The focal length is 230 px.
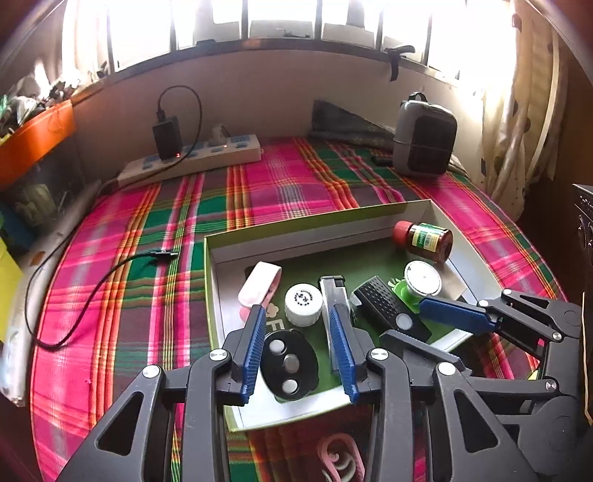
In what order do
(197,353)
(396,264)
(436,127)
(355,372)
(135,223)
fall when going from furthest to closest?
(436,127) → (135,223) → (396,264) → (197,353) → (355,372)

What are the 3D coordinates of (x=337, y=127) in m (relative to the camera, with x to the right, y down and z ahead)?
(0.085, -0.252, 0.408)

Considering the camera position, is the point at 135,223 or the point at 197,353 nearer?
the point at 197,353

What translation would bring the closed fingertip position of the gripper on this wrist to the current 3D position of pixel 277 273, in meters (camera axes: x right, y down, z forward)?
(-0.014, -0.019, 0.044)

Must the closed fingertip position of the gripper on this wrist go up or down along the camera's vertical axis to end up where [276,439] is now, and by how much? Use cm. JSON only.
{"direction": "down", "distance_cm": 8.3}

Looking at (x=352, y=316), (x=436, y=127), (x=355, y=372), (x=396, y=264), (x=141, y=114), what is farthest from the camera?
(x=141, y=114)

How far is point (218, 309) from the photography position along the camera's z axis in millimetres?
163

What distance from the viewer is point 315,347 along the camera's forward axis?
0.151m

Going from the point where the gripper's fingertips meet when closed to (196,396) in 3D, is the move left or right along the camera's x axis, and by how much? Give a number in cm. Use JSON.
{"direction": "left", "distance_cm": 3.0}

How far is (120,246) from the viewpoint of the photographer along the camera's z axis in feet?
0.700

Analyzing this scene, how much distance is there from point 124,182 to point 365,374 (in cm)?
41.0

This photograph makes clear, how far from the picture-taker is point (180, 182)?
308mm

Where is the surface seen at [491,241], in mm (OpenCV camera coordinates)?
(280, -15, 239)

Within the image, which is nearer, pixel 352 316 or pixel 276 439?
pixel 276 439

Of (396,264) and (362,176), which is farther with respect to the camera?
(362,176)

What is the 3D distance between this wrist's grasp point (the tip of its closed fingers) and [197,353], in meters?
0.083

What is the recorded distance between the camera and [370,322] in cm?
16.1

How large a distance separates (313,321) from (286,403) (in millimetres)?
62

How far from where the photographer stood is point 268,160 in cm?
35.1

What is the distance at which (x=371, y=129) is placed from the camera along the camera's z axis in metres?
0.392

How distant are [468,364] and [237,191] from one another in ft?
1.035

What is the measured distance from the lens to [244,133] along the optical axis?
1.327ft

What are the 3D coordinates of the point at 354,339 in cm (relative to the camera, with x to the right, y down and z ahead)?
(2.4, 3.6, 8.8)

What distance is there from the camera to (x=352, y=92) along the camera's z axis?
378mm

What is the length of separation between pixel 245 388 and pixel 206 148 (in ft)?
1.213

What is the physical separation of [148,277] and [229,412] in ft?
0.500

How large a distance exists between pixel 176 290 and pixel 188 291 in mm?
12
